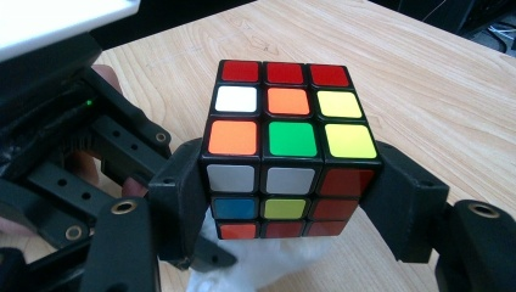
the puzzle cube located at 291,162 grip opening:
48 millimetres.
